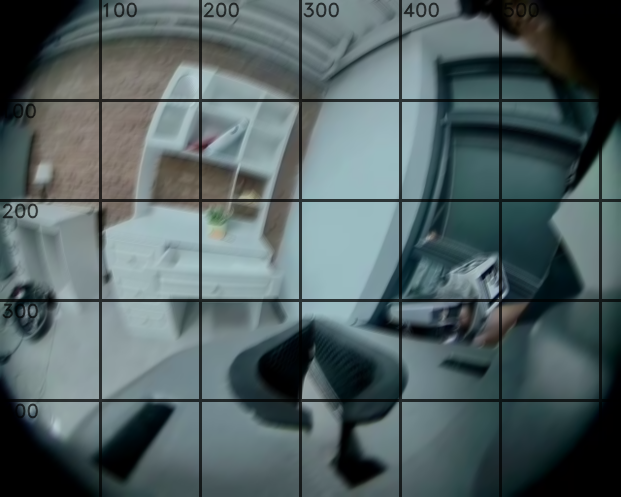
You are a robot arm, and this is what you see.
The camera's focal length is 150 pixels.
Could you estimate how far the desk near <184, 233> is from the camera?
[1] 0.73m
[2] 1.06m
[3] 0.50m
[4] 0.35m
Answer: [1]
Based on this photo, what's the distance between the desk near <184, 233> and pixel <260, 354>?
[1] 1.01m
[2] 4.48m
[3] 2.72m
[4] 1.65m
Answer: [1]
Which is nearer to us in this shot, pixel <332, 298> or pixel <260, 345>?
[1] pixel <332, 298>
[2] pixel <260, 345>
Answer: [2]
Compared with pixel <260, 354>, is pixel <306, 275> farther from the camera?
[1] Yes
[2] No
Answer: [1]
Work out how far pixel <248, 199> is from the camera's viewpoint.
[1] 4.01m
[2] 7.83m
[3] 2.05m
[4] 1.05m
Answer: [4]
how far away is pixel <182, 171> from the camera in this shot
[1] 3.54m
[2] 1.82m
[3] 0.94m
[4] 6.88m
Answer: [3]
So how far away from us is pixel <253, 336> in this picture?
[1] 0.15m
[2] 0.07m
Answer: [2]
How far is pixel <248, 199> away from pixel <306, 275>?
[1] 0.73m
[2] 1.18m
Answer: [1]
